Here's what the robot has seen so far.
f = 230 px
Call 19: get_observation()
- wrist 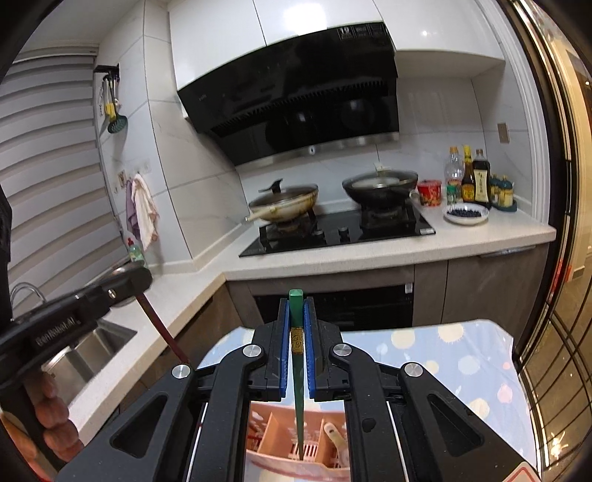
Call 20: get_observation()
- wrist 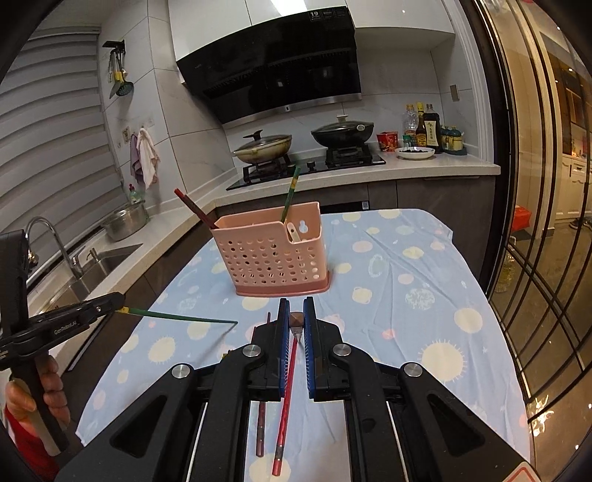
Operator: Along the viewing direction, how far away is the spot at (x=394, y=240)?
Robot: about 19.3 inches
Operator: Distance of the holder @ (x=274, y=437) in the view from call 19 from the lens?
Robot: about 8.4 inches
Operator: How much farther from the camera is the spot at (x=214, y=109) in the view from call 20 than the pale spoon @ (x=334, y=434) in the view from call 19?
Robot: 38.2 inches
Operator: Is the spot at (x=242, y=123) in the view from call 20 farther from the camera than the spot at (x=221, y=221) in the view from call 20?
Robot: yep
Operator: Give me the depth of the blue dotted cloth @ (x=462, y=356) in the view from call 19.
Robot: about 12.7 inches
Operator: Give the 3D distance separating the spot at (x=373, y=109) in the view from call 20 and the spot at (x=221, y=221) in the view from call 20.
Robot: about 48.9 inches
